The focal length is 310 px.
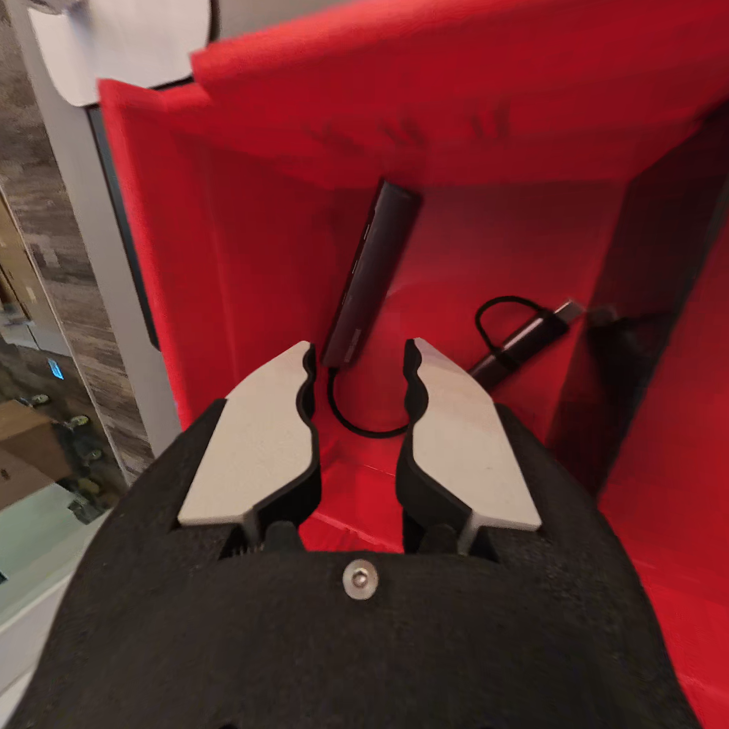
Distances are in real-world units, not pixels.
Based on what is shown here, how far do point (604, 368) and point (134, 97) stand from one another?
16.1 cm

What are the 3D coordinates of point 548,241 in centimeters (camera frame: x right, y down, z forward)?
(8.0, -5.4, 13.3)

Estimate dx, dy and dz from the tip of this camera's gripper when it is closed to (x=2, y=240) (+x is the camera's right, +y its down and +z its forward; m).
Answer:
(-2.226, -0.753, 1.740)

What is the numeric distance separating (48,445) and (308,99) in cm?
321.6

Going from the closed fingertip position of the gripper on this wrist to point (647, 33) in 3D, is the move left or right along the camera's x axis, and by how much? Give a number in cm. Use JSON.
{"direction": "right", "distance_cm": 4.6}

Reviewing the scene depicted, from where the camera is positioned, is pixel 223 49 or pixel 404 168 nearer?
pixel 223 49

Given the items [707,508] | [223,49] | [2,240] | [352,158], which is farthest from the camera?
[2,240]

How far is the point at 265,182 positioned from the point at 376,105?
0.07 metres

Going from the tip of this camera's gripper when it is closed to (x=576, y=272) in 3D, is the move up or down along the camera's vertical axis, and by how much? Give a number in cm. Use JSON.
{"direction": "up", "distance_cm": 3.2}

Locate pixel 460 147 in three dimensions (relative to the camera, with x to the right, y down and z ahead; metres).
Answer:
(0.031, -0.070, 0.099)

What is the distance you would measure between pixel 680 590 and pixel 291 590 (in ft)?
0.72

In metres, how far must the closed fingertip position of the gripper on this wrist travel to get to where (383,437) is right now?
0.08

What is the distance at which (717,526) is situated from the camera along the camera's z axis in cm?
14.5

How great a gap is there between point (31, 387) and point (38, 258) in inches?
64.01

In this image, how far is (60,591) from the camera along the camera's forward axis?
6.768 ft

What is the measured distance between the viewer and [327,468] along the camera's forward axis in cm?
22.5

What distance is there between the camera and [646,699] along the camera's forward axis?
0.135 ft

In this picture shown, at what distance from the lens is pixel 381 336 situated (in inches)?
7.33

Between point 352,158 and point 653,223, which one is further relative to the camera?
point 352,158

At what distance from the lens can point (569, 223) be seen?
0.420 feet

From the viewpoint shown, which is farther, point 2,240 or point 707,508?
point 2,240

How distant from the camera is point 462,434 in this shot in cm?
8.1

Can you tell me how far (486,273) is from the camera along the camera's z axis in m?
0.15

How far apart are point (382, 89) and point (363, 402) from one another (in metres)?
0.17

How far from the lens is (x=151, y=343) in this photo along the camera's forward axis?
300 millimetres

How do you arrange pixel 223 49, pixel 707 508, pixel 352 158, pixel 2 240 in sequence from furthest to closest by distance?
pixel 2 240
pixel 707 508
pixel 352 158
pixel 223 49

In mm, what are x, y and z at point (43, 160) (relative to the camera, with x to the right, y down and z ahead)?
(-1500, -950, 1427)
